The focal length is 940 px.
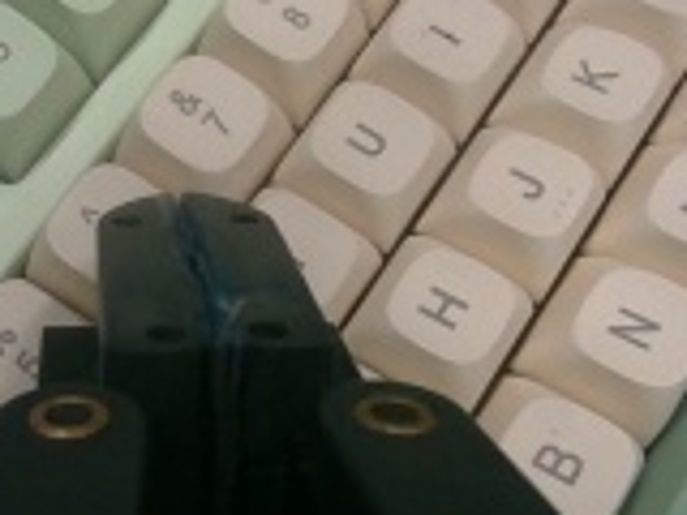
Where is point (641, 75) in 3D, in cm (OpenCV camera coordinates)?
(3.6, -2.3, 13.1)

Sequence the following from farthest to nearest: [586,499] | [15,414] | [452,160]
[452,160] > [586,499] > [15,414]

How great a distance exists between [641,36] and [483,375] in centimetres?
5.2

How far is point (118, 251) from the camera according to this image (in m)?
0.092

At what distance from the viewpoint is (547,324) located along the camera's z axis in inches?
4.68

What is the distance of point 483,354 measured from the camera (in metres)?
0.113

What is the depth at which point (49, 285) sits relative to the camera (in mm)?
108

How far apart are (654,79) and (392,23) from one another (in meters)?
0.033

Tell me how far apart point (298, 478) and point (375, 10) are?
0.072m

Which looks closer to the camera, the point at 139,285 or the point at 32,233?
the point at 139,285

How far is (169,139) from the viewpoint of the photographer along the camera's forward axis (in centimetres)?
11.6

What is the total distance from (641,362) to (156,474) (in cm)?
6.0

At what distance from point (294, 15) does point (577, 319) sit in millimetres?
52

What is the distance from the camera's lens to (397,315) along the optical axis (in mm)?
113

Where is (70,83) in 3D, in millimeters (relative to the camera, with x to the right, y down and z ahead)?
(-36, -23, 120)

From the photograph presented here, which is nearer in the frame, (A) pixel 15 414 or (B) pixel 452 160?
(A) pixel 15 414

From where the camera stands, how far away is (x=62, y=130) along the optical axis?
0.399 feet

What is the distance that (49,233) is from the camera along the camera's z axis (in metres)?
0.108

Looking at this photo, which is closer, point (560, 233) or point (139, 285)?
point (139, 285)

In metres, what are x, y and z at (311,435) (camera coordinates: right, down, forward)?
(-0.003, 0.015, 0.079)

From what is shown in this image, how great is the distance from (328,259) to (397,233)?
0.011 meters

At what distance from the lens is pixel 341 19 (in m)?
0.127

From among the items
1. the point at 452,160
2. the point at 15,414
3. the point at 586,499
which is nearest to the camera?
the point at 15,414
